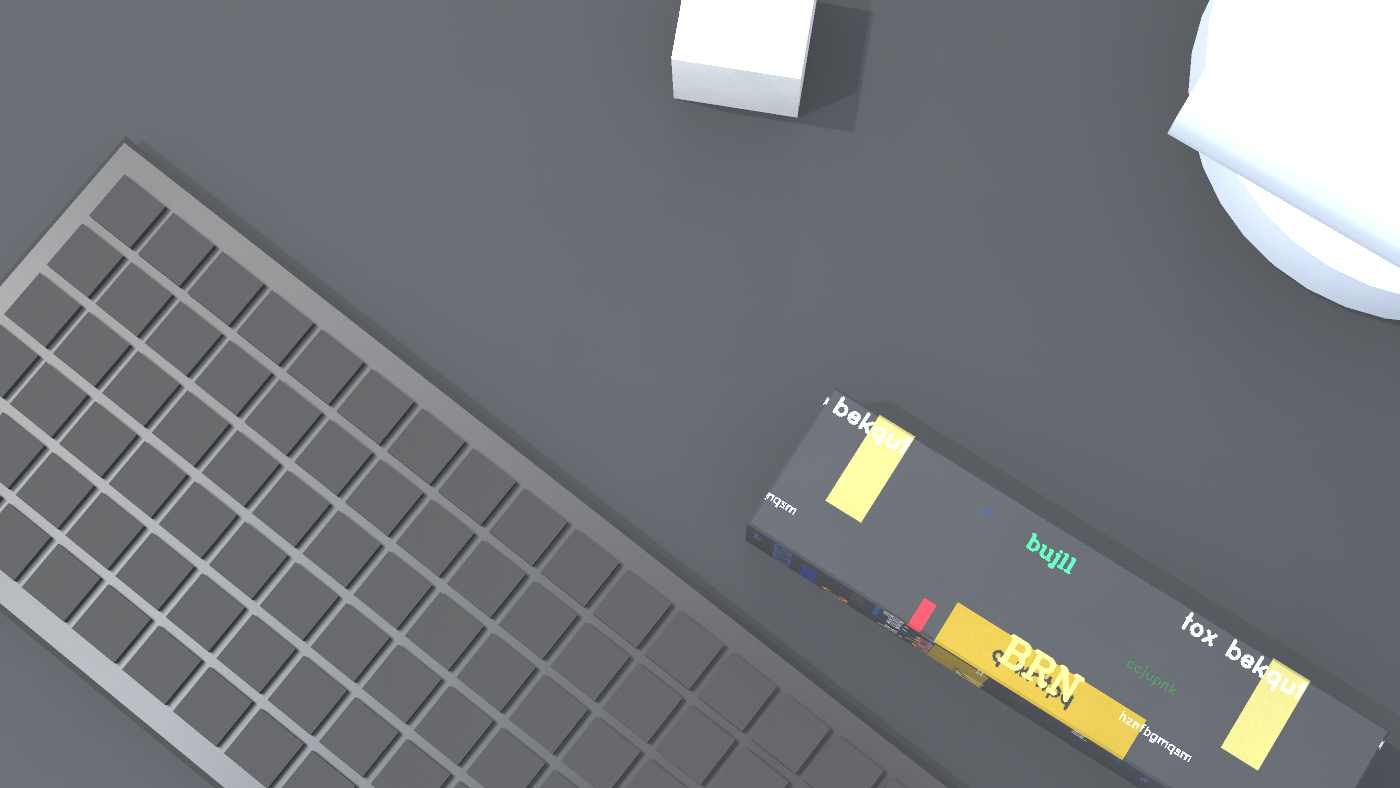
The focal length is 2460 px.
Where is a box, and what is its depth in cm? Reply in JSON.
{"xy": [1046, 617], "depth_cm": 68.0}
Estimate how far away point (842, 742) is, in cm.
69.2
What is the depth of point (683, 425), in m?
0.73
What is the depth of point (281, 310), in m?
0.72
